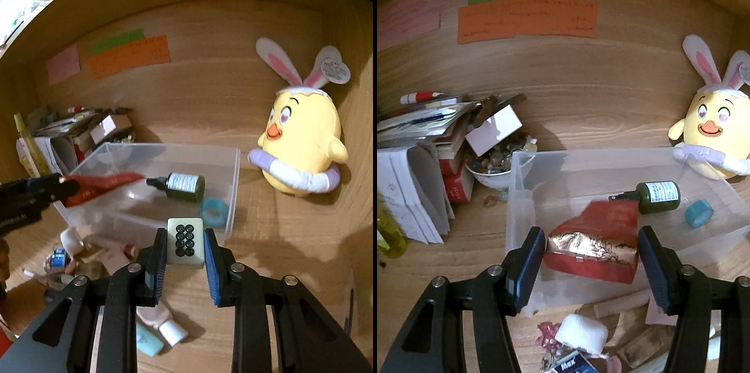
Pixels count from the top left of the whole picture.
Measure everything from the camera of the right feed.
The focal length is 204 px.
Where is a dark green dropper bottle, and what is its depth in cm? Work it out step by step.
Pixel: (658, 197)
Edges: (646, 182), (649, 213)
Apparent size = √((649 − 646)² + (213 − 182)²) = 31 px
True size ≈ 4.0 cm
Distance from the camera = focal length × true size / apparent size = 204 × 4.0 / 31 = 26.3 cm
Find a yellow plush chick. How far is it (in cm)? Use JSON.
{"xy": [721, 138], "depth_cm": 28.6}
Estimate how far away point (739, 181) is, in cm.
36.2
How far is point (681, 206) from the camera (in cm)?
28.9
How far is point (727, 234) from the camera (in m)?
0.156
